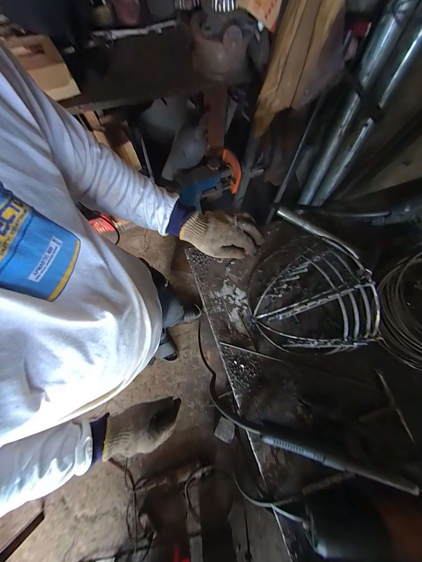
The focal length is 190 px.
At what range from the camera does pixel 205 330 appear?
1.241 meters

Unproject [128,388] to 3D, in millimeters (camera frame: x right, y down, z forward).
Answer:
(-489, 639, 1125)

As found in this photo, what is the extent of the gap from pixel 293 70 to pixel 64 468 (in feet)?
3.491

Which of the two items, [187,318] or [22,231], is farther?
[187,318]

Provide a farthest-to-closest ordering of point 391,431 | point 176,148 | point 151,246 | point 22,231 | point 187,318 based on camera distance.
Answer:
1. point 151,246
2. point 187,318
3. point 176,148
4. point 391,431
5. point 22,231

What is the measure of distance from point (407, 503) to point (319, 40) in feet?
3.288

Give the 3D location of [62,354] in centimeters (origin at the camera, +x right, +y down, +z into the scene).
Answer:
(-16.7, 8.3, 21.3)

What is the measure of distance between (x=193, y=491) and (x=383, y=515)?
113.8cm

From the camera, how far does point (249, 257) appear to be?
42.0 cm

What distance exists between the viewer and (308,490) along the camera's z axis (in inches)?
12.41

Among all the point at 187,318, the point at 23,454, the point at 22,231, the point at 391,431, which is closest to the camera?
the point at 22,231

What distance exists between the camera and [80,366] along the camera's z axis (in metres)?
0.228

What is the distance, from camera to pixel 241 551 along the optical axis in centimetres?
99.5

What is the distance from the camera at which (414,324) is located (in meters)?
0.385

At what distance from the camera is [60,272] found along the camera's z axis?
195 mm

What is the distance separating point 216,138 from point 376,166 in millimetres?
771

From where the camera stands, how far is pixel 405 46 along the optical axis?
1.989ft

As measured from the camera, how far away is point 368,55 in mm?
645

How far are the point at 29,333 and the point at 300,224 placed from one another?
49.1cm

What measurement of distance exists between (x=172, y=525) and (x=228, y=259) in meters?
1.392

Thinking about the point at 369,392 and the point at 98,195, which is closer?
the point at 98,195

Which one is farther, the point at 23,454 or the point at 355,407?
the point at 355,407

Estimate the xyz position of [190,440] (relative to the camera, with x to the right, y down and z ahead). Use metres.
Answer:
(-0.114, 0.906, 1.078)
